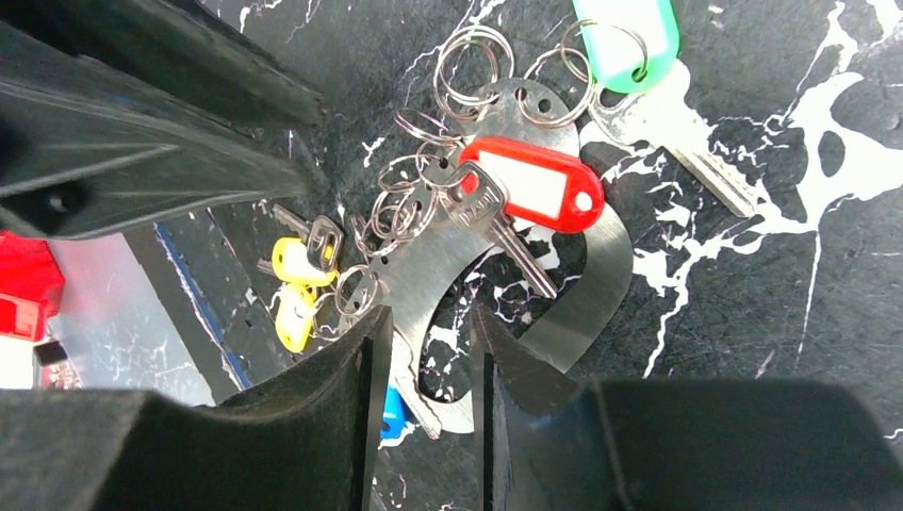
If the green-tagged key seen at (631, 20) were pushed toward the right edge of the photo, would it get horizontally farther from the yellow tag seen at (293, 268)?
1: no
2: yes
2

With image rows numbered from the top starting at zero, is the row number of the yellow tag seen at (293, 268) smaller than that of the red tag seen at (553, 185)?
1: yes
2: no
2

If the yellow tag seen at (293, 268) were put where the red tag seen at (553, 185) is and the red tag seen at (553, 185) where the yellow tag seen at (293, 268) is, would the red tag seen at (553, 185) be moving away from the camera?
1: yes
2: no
1

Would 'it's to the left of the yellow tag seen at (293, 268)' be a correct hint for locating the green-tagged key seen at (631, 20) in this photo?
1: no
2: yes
1

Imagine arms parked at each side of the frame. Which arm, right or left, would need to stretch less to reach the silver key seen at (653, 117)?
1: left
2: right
2

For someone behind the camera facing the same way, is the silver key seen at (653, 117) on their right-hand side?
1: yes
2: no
1

